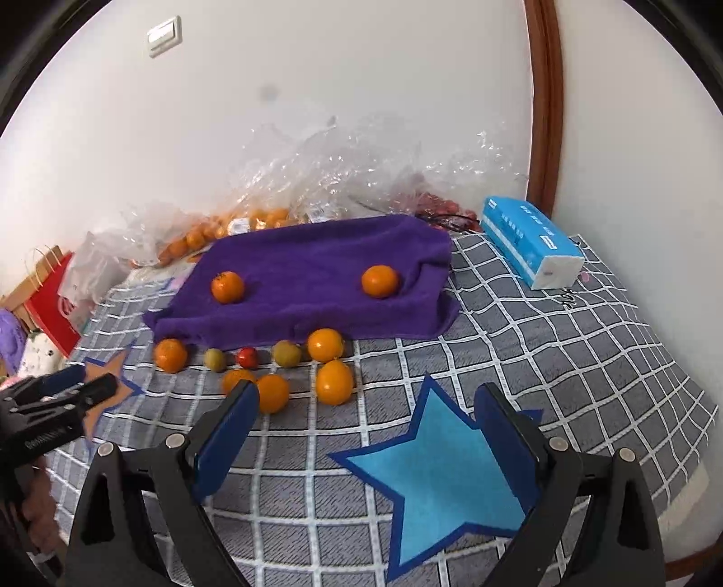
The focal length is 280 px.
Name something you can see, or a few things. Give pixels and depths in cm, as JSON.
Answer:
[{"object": "checked tabletop", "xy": [564, 374], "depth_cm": 21.3}, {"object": "purple towel", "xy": [312, 267], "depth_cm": 38.2}, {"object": "blue tissue pack", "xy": [528, 244], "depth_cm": 29.8}]

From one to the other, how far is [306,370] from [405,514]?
160 millimetres

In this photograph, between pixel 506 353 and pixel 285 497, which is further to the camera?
pixel 506 353

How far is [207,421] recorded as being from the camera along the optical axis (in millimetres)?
76

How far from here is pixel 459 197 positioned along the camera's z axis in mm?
465

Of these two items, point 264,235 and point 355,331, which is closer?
point 355,331

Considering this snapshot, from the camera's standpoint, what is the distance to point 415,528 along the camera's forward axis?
0.472ft

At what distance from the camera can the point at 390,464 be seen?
0.181 metres

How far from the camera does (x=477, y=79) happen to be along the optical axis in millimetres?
395

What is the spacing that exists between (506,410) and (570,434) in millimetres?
165

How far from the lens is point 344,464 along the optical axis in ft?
0.600

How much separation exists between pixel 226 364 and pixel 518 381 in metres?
0.290

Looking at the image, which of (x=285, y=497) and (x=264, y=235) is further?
(x=264, y=235)

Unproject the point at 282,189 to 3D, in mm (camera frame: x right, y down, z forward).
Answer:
(-156, -216, 465)

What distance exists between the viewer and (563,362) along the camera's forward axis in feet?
0.732

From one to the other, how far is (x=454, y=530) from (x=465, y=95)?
66.7 cm

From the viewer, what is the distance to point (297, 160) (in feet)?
1.481

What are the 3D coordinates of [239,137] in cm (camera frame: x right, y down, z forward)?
(-25.9, -34.6, 44.6)
